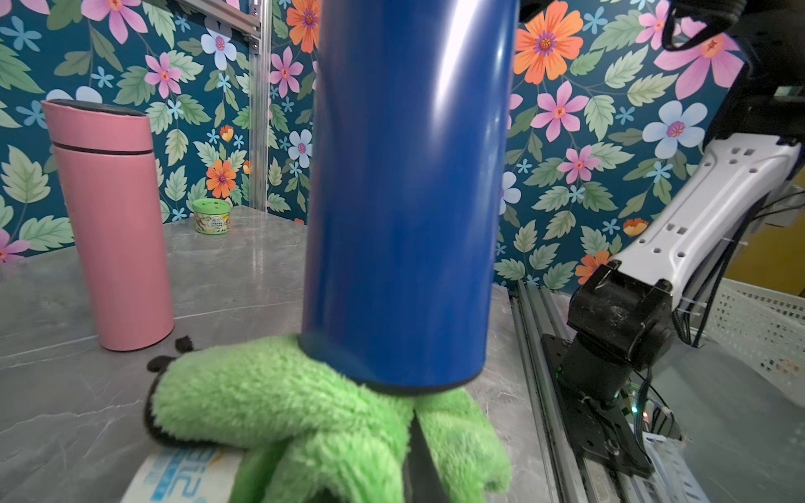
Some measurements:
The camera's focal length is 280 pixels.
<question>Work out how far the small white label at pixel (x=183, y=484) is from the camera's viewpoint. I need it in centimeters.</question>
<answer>Around 7.1 cm</answer>
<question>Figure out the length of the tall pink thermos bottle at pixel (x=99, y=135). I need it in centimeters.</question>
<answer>Around 22.1 cm</answer>
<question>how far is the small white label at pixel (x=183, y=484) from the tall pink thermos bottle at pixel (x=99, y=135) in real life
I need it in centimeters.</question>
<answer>Around 27.5 cm</answer>
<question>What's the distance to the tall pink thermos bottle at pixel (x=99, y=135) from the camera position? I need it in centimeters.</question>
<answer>Around 22.3 cm</answer>
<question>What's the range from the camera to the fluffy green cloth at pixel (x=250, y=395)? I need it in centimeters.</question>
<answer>Around 7.3 cm</answer>
